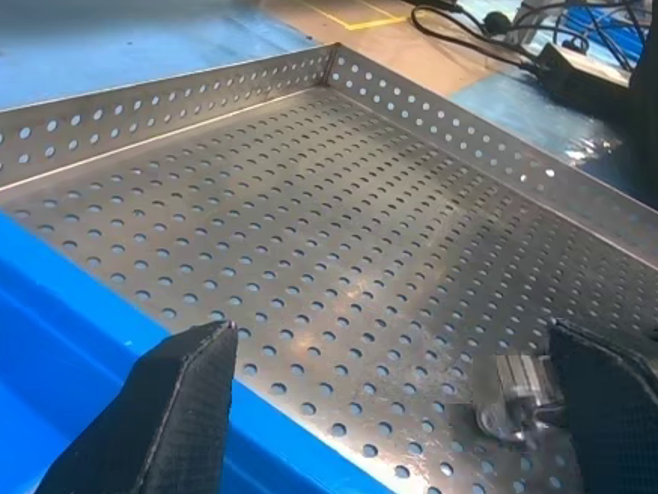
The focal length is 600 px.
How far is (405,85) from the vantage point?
519 millimetres

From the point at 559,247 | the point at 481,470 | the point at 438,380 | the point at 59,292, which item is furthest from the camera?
the point at 559,247

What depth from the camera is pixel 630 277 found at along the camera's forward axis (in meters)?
0.43

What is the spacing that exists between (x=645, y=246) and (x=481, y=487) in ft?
1.06

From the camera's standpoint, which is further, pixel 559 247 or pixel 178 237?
pixel 559 247

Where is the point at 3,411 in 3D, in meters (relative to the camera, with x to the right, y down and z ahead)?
(-0.103, 0.052, 0.182)

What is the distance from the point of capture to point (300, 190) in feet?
1.23

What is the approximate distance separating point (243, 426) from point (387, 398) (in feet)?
0.36

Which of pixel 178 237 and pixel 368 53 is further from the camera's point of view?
pixel 368 53

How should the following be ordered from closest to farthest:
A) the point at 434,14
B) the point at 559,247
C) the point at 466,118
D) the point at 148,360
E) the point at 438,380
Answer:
the point at 148,360 → the point at 438,380 → the point at 559,247 → the point at 466,118 → the point at 434,14

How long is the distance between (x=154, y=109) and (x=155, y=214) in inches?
3.46

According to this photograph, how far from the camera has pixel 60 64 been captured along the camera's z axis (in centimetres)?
40.0

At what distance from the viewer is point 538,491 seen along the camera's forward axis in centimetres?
23.1

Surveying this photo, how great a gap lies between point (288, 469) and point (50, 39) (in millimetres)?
394

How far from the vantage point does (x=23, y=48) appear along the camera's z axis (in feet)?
1.31

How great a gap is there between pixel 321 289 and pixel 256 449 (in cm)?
15.2

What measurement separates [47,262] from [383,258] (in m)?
0.20

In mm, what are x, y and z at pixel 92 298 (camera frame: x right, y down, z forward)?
(-67, 15, 167)

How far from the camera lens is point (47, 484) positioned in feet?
0.21

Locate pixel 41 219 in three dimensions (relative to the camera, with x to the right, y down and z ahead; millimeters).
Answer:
(-131, -13, 270)

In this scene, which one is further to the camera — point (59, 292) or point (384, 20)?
point (384, 20)

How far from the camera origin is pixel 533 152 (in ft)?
1.61

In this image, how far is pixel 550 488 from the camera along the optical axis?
0.769 feet
